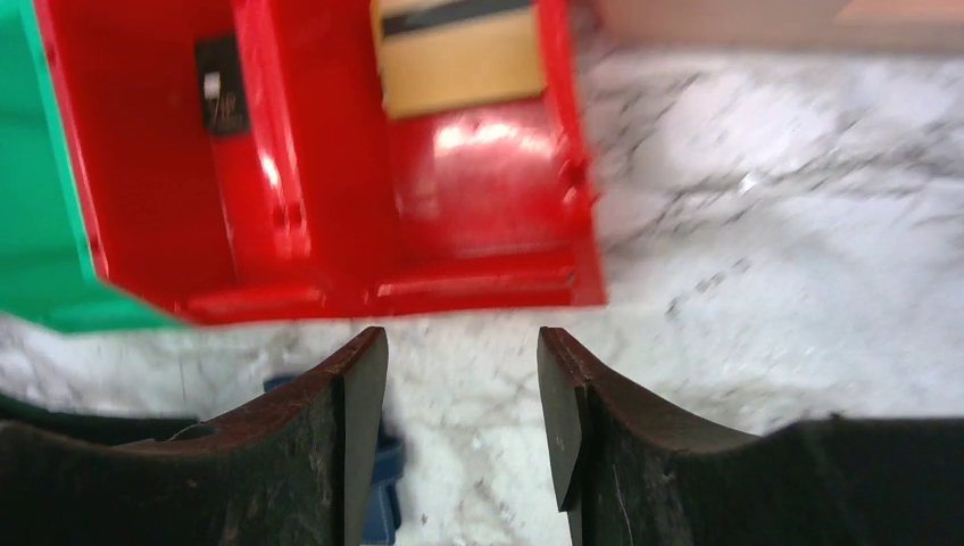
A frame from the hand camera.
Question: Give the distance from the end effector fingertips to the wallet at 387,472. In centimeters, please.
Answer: 17.0 cm.

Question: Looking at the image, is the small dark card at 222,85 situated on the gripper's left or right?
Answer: Left.

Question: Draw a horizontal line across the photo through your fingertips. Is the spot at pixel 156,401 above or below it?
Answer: Below.

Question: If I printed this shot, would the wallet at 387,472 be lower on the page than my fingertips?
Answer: Yes.

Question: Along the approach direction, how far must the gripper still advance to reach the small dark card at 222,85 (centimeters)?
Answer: 18.9 cm.

